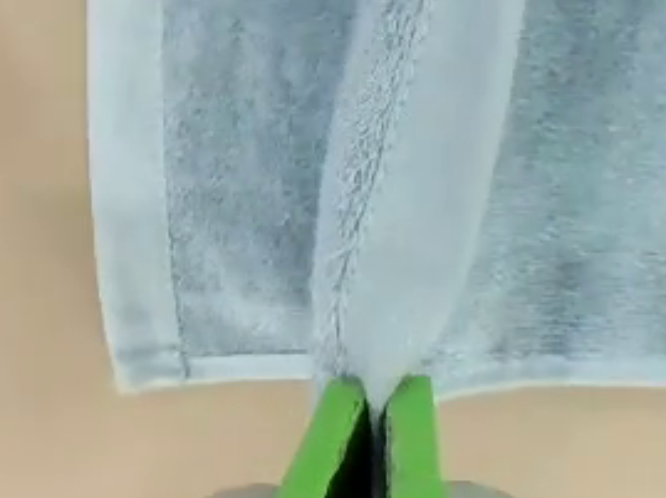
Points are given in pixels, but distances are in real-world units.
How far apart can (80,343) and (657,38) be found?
6.49 inches

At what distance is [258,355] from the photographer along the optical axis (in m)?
0.226

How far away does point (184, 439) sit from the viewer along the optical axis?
9.18 inches

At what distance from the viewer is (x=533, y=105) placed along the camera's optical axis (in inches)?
8.39

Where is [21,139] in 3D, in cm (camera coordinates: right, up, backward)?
(-7.5, 2.5, -20.5)

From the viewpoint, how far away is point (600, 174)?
8.66 inches

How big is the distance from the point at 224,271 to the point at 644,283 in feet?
0.362

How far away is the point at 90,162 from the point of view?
0.683ft

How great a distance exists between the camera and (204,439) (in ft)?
0.767

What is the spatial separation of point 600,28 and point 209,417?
5.52 inches

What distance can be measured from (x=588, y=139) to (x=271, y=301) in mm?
89

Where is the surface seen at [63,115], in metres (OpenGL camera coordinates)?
(-0.064, 0.031, -0.204)

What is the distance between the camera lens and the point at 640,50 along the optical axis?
21.1cm

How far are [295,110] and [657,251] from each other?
102mm

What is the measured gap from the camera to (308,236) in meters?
0.218

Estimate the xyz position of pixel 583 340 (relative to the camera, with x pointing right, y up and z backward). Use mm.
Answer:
(67, -25, -234)

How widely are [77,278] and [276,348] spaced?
0.172ft

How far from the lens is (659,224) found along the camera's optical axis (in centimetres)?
22.6

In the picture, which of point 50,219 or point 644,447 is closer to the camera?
point 50,219
